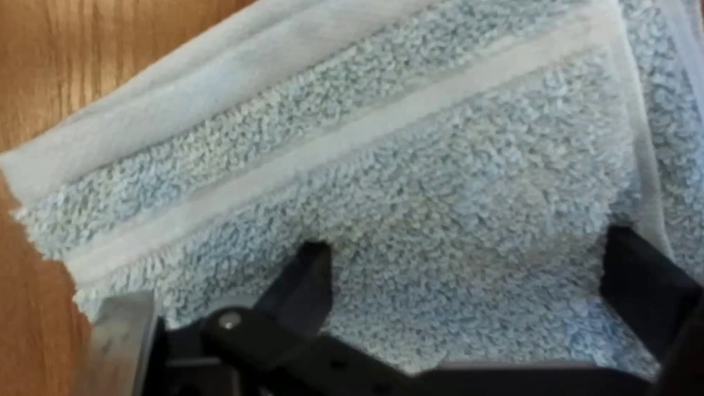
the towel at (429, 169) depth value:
5.5in.
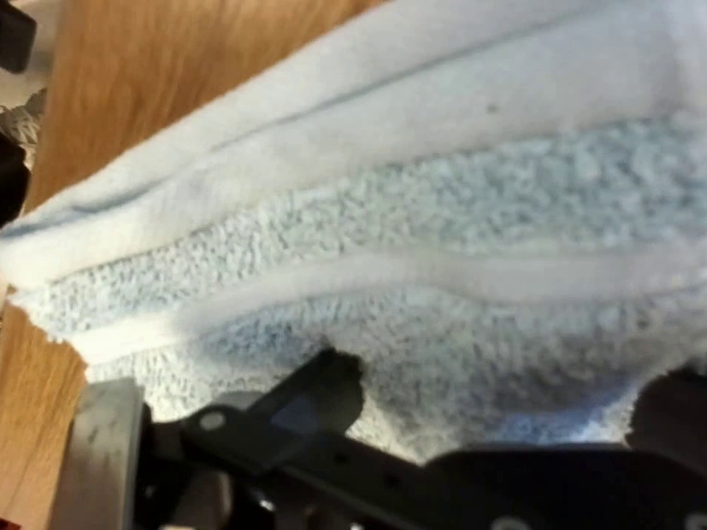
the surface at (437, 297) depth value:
4.5in.
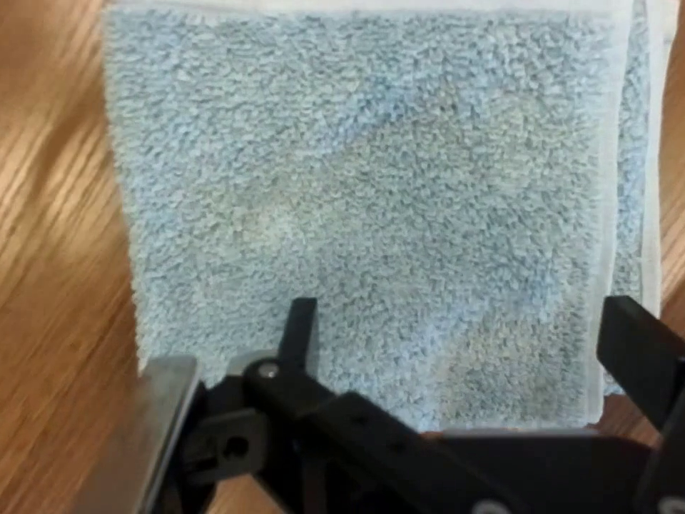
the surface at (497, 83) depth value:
6.6in.
